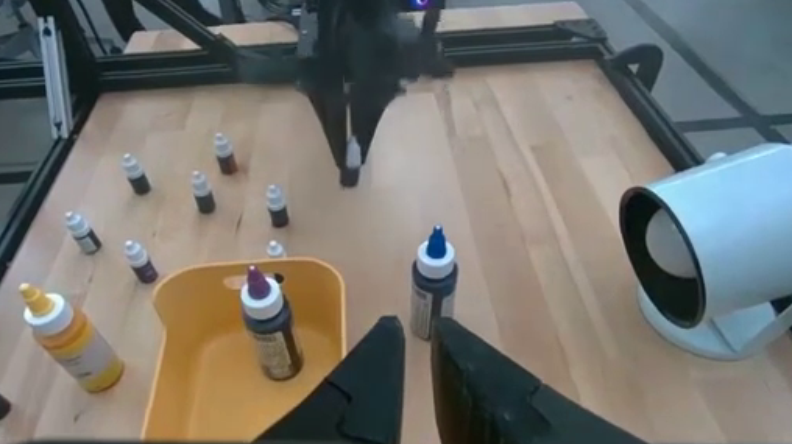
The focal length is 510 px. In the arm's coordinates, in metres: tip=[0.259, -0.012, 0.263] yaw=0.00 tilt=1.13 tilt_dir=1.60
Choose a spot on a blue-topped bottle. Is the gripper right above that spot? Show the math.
Blue-topped bottle: at (434, 267)
Going straight down, the gripper lands: below the image
Gap right in the image ≈ 0.028 m
Gap up in the image ≈ 0.191 m
Image right, in the arm's axes = (cos(yaw), sin(yaw)) = (cos(0.00), sin(0.00)) = (1.000, 0.000)
Image up, in the arm's axes = (-sin(yaw), cos(yaw)) = (0.000, 1.000)
Move = gap right · image right + gap up · image up = 0.028 · (1.000, 0.000) + 0.191 · (0.000, 1.000) = (0.028, 0.191) m
Goal = tip + move = (0.259, -0.012) + (0.028, 0.191) = (0.287, 0.179) m
Length of the move = √(0.028² + 0.191²) = 0.193 m
Lined up (within 0.02 m)? 0.193 ≥ 0.02, so no
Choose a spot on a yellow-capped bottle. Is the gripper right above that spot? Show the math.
Yellow-capped bottle: at (66, 334)
Going straight down, the gripper lands: below the image
Gap right in the image ≈ -0.234 m
Gap up in the image ≈ 0.149 m
Image right, in the arm's axes = (cos(yaw), sin(yaw)) = (cos(0.00), sin(0.00)) = (1.000, 0.000)
Image up, in the arm's axes = (-sin(yaw), cos(yaw)) = (0.000, 1.000)
Move = gap right · image right + gap up · image up = -0.234 · (1.000, 0.000) + 0.149 · (0.000, 1.000) = (-0.234, 0.149) m
Goal = tip + move = (0.259, -0.012) + (-0.234, 0.149) = (0.025, 0.137) m
Length of the move = √((-0.234)² + 0.149²) = 0.277 m
Lined up (within 0.02 m)? 0.277 ≥ 0.02, so no
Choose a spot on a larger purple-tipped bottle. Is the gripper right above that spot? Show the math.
Larger purple-tipped bottle: at (267, 313)
Going straight down, the gripper lands: below the image
Gap right in the image ≈ -0.089 m
Gap up in the image ≈ 0.155 m
Image right, in the arm's axes = (cos(yaw), sin(yaw)) = (cos(0.00), sin(0.00)) = (1.000, 0.000)
Image up, in the arm's axes = (-sin(yaw), cos(yaw)) = (0.000, 1.000)
Move = gap right · image right + gap up · image up = -0.089 · (1.000, 0.000) + 0.155 · (0.000, 1.000) = (-0.089, 0.155) m
Goal = tip + move = (0.259, -0.012) + (-0.089, 0.155) = (0.170, 0.143) m
Length of the move = √((-0.089)² + 0.155²) = 0.179 m
Lined up (within 0.02 m)? 0.179 ≥ 0.02, so no
